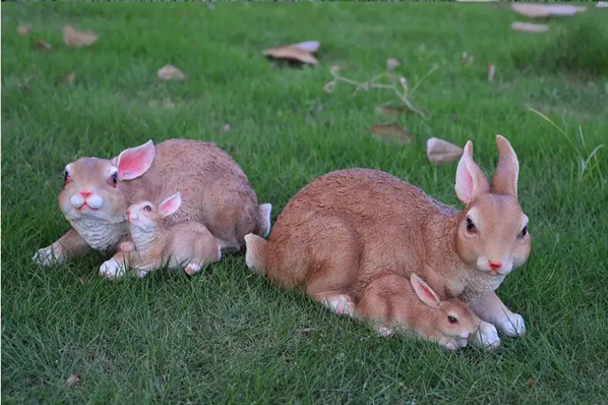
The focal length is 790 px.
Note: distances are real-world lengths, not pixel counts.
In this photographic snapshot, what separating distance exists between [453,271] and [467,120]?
242 cm

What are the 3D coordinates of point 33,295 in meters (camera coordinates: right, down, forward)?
(-1.11, 0.38, 3.25)

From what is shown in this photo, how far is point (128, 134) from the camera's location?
4.88 m

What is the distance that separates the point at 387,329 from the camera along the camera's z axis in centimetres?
309

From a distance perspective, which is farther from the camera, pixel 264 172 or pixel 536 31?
pixel 536 31

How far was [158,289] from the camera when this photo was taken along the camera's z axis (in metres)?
3.37

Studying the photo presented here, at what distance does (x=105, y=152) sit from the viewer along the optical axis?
4.69 meters

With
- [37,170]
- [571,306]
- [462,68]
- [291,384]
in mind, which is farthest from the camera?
[462,68]

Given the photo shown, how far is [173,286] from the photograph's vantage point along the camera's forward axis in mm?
3389

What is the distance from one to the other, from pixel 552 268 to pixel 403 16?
17.3 feet

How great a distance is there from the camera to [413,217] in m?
3.22

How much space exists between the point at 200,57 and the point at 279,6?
240 cm

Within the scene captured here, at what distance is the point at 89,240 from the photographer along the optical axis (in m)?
3.37

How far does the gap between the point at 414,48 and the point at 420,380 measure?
465 cm

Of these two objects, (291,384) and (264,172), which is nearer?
(291,384)

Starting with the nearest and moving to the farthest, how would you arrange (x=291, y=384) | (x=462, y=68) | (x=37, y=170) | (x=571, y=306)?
(x=291, y=384)
(x=571, y=306)
(x=37, y=170)
(x=462, y=68)

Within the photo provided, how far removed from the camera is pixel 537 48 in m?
6.72

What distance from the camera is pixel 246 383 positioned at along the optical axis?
2818 mm

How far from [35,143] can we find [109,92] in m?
1.16

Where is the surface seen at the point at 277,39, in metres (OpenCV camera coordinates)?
(-0.24, -1.48, 7.20)

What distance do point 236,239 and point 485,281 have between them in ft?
4.01

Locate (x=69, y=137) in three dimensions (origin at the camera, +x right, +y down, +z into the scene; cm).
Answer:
(-143, -40, 485)

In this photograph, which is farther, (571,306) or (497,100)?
(497,100)
